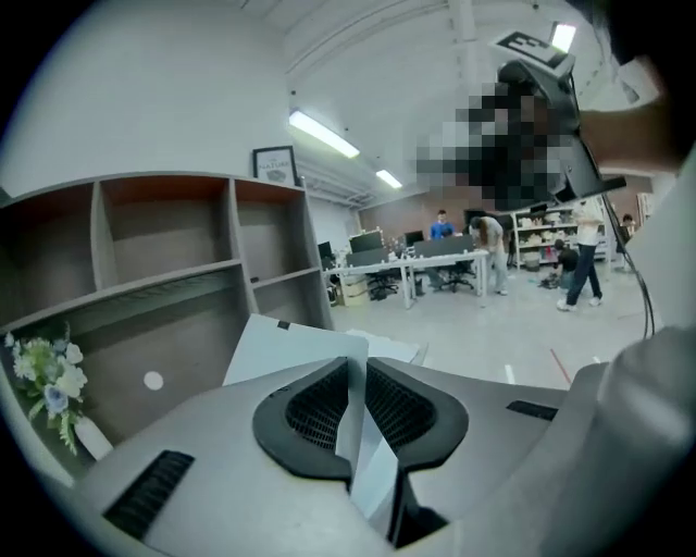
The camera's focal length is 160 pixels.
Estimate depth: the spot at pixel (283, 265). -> 0.58 m.
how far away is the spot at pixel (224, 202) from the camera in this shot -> 0.34 m.
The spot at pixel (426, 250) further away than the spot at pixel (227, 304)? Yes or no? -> Yes.
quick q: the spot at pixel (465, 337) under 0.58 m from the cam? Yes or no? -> No.
